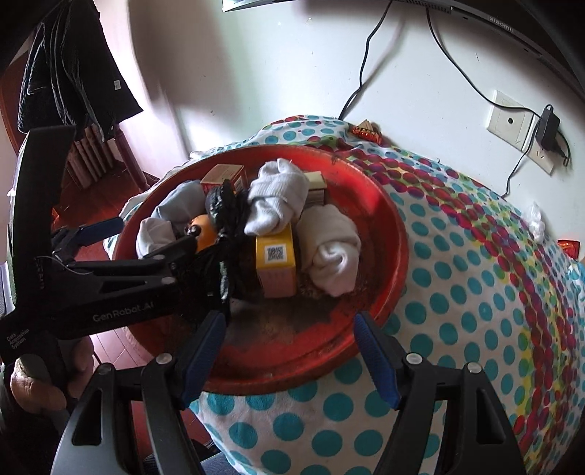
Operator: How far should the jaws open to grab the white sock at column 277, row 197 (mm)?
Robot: 46
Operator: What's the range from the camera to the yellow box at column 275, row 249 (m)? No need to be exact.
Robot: 0.18
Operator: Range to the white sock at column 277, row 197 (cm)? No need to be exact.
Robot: 17
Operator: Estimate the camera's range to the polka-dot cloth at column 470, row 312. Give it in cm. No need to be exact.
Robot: 18
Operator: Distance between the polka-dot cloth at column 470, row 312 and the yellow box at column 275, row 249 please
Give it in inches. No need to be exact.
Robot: 9
